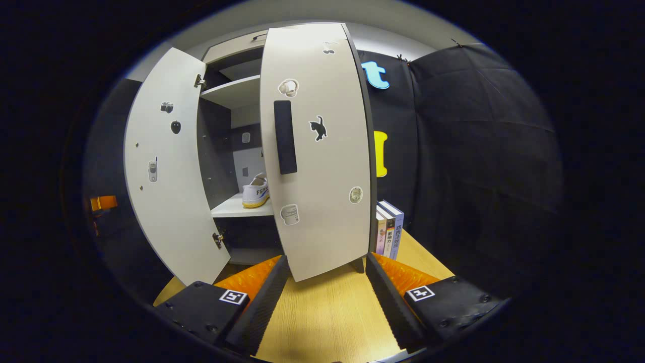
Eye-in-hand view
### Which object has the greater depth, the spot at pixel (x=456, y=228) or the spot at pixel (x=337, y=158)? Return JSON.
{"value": "spot at pixel (x=456, y=228)"}

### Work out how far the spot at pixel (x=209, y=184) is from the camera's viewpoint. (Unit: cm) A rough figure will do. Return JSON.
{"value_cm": 43}

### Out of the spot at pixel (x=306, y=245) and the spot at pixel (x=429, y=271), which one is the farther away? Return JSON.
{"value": "spot at pixel (x=429, y=271)"}

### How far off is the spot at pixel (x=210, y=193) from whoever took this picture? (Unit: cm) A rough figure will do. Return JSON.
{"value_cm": 43}

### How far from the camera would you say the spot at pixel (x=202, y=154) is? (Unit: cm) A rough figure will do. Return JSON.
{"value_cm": 40}

